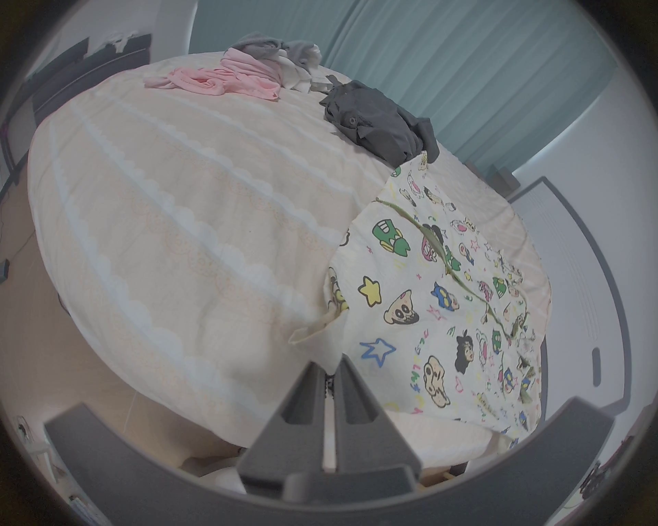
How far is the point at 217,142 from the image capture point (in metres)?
0.169

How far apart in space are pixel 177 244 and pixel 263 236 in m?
0.070

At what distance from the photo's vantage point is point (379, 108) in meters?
0.247

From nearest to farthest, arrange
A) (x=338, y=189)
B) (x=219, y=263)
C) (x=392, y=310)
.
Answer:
(x=219, y=263), (x=392, y=310), (x=338, y=189)

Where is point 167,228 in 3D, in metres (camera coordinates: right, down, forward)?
(-0.129, -0.028, 0.111)

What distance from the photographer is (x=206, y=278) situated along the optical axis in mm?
110

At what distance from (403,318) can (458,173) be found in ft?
2.895

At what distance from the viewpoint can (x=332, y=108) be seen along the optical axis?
0.895ft

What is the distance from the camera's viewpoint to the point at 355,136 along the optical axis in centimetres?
27.2

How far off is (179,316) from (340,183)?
219 millimetres

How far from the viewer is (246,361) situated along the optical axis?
0.330 ft

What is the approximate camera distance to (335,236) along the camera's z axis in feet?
0.579

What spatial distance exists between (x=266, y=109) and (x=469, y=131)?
158.1cm

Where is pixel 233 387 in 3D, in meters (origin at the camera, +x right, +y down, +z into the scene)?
(-0.061, 0.081, 0.092)

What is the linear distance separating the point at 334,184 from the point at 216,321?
196mm

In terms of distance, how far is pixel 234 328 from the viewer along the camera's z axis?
105mm

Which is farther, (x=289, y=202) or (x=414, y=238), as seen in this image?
(x=414, y=238)

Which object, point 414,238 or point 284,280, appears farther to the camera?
point 414,238

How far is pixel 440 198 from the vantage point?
0.347m

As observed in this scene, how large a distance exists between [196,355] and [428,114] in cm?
170.2

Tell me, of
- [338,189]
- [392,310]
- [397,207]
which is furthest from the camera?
[397,207]

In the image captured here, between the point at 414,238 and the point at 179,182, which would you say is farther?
the point at 414,238

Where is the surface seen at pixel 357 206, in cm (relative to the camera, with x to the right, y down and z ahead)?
(3.6, -7.0, 21.1)
